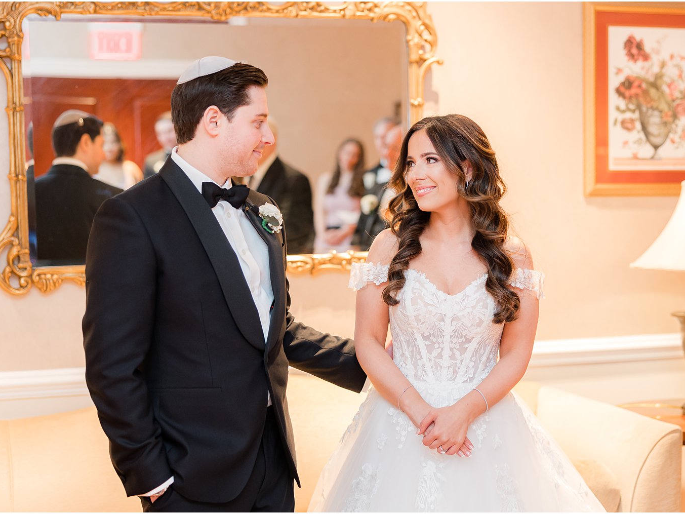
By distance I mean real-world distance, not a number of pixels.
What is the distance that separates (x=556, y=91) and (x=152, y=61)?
211cm

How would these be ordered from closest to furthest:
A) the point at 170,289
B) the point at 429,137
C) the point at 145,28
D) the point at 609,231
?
1. the point at 170,289
2. the point at 429,137
3. the point at 145,28
4. the point at 609,231

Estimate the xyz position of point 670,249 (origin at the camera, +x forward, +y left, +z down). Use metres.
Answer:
(3.32, -1.60, -0.04)

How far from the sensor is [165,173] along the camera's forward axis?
1904 mm

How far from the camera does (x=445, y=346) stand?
222 cm

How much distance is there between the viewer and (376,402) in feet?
7.53

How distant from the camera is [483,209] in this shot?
228 centimetres

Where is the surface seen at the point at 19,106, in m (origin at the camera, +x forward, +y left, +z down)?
(3.03, 1.46, -0.68)

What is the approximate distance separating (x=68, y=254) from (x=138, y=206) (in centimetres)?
154

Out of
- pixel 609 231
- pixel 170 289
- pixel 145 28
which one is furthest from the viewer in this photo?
pixel 609 231

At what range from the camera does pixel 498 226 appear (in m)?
2.30

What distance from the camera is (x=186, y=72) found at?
1950 millimetres

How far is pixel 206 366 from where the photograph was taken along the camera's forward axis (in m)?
1.82

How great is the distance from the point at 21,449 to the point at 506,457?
2.06 metres

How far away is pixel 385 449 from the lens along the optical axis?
2.17 meters

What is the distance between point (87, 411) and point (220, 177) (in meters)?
1.66

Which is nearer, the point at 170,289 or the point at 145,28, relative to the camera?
the point at 170,289

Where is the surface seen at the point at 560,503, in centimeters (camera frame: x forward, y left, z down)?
(214, -69, 78)

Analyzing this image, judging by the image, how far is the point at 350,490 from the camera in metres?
2.17

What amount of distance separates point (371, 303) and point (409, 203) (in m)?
0.39

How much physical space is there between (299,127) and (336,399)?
4.42ft

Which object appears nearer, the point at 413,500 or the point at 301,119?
the point at 413,500

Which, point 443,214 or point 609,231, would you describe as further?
point 609,231
